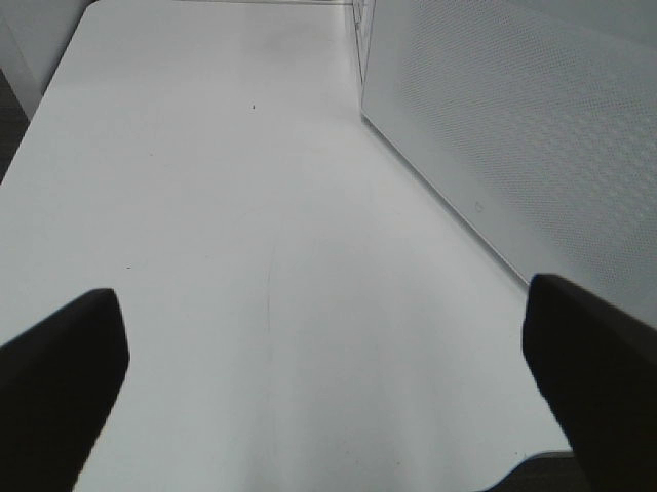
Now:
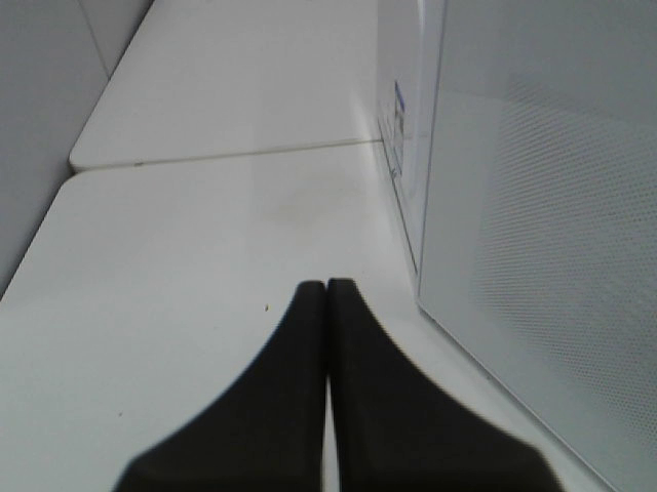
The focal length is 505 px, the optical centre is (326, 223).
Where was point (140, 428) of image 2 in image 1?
[165, 167]
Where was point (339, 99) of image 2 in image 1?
out of view
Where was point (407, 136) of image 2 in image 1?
out of view
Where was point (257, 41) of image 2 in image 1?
out of view
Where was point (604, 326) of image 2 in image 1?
[456, 97]
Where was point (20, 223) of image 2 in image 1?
[60, 30]
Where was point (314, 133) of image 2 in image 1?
out of view
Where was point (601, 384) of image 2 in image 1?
[452, 139]
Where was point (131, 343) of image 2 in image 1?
[155, 120]
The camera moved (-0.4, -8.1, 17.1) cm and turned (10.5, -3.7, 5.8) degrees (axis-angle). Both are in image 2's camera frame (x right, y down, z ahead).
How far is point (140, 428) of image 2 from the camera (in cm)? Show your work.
In image 1: (165, 167)
Lens distortion: small
Without the rotation = (165, 167) rotated by (-10.5, 3.7, -5.8) degrees = (200, 275)
Shift in y = 275 − 428 = -153 px
Pixels from centre = 275 − 223 = 52 px
Depth = (focal length × move down − pixels from centre × move ahead) ÷ shift = (505 × (-8.1) − 52 × 17.1) ÷ (-153) = (-4090.5 − 889.2) ÷ (-153) = -4979.7 ÷ (-153) = 32.5 cm
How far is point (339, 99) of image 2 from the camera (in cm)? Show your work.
In image 1: out of view, so can't triangulate
Depth ≈ 62.1 cm
